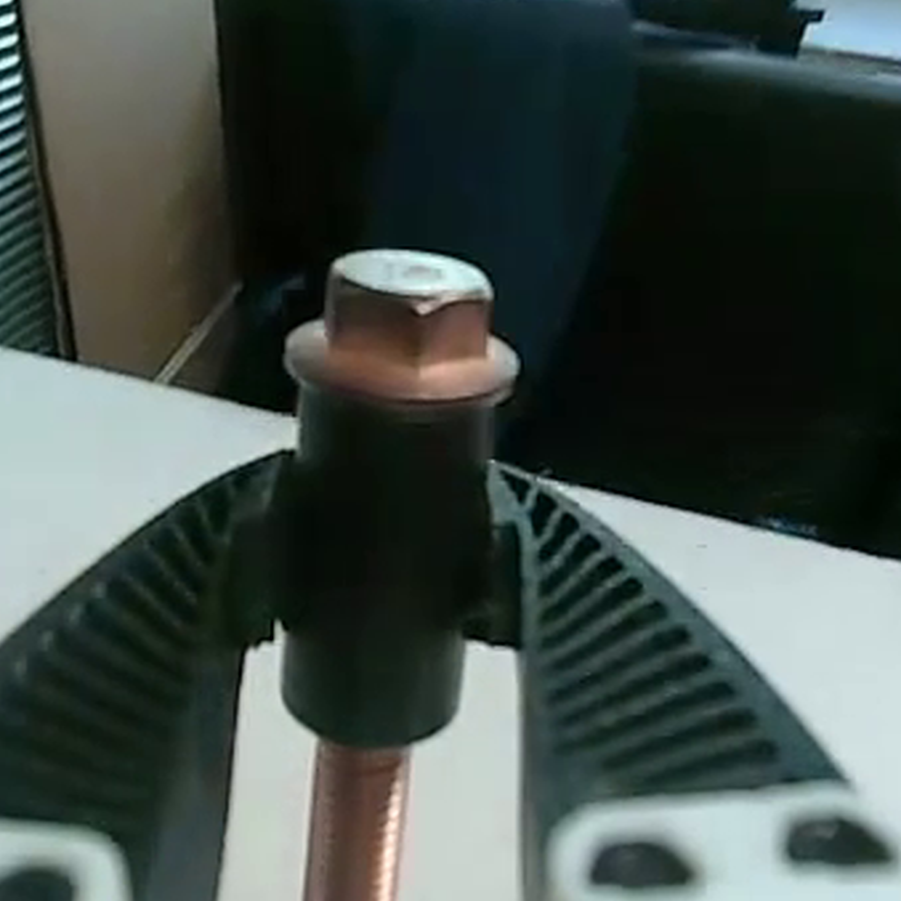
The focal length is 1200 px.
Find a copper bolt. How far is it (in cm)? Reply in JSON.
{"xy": [346, 875], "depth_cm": 14.0}
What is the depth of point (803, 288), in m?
0.808
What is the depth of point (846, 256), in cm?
79.0
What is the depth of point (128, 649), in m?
0.098
